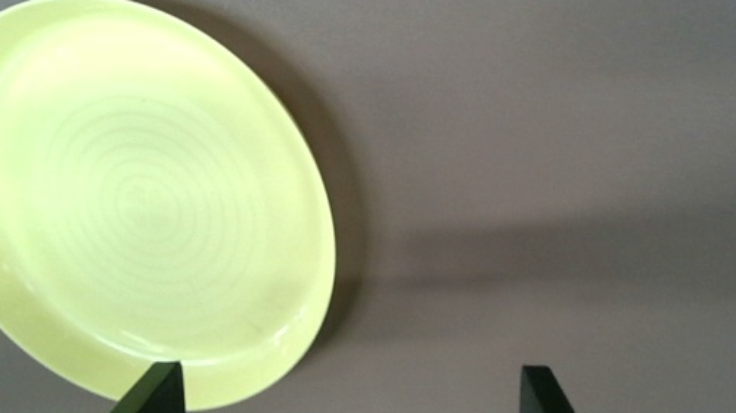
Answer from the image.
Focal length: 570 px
Operator: Along the tool's pointing axis, how far past the tip is the yellow plate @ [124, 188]? A rough figure will do.
Robot: about 87 mm
Operator: How far must the end effector travel sideways and vertically to aim directly at the yellow plate? A rough figure will do.
Robot: left by 105 mm / up by 43 mm
